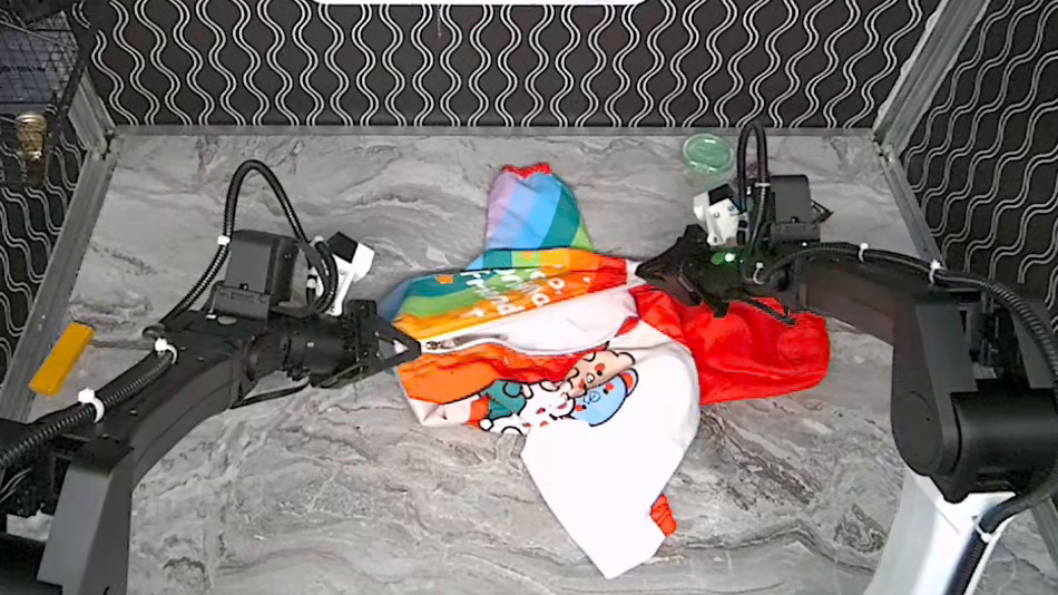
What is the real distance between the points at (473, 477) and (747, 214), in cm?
40.3
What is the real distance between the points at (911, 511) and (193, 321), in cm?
56.2
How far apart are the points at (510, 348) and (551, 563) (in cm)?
22.2
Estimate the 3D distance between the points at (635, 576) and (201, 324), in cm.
50.1
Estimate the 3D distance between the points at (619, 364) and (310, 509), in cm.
37.1
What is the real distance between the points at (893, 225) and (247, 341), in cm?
89.6
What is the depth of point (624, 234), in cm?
110.3
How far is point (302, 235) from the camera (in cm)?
82.4
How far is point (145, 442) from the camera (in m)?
0.53
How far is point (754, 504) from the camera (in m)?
0.88
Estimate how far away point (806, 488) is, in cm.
89.2
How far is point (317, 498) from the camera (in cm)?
88.8
